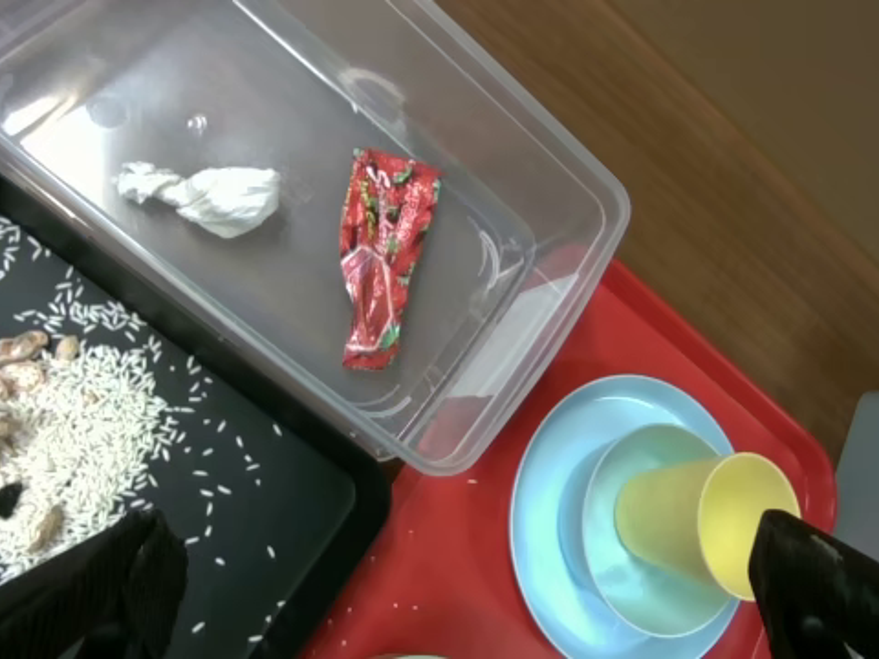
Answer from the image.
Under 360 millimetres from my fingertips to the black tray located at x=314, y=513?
Yes.
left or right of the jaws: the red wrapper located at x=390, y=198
Left.
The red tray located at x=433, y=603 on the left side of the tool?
Yes.
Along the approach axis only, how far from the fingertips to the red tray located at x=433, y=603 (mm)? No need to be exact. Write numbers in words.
One hundred sixty-one millimetres.
